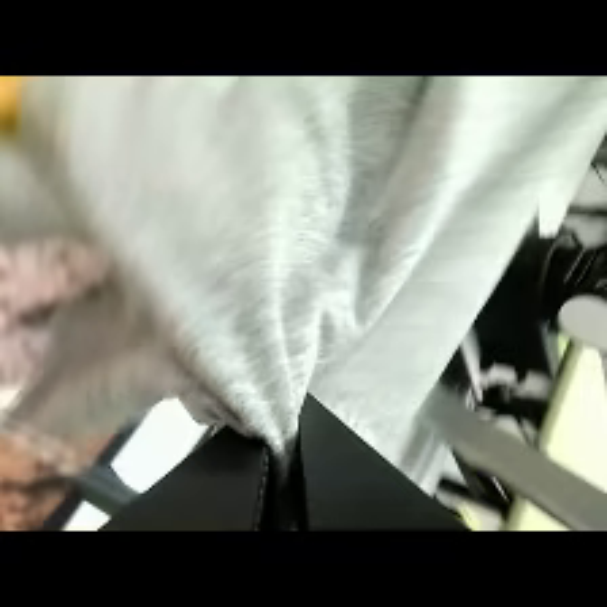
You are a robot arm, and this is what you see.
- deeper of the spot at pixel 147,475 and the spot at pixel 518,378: the spot at pixel 518,378
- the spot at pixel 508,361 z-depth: 67.9 centimetres
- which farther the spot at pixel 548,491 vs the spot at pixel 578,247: the spot at pixel 578,247
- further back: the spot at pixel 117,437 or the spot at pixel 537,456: the spot at pixel 537,456
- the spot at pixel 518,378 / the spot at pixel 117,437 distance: 47.0 centimetres
